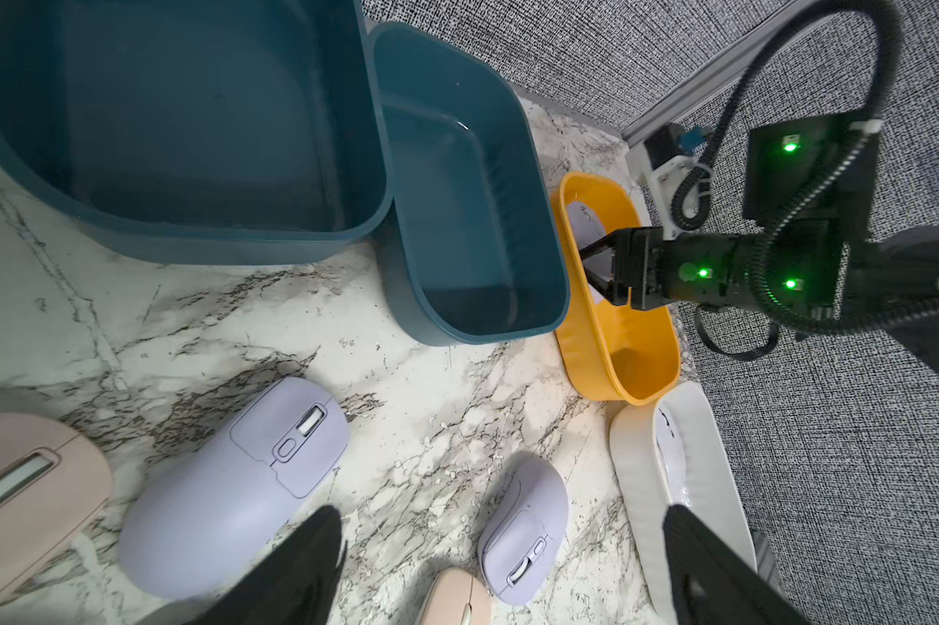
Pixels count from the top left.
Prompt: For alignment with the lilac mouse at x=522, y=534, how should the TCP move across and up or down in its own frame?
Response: Right 2.1 centimeters, down 17.3 centimeters.

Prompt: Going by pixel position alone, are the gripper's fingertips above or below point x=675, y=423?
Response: Below.

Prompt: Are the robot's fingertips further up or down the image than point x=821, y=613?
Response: Up.

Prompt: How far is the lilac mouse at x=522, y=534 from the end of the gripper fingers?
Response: About 20.8 centimeters.

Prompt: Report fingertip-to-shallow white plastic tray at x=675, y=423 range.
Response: About 44.7 centimeters.

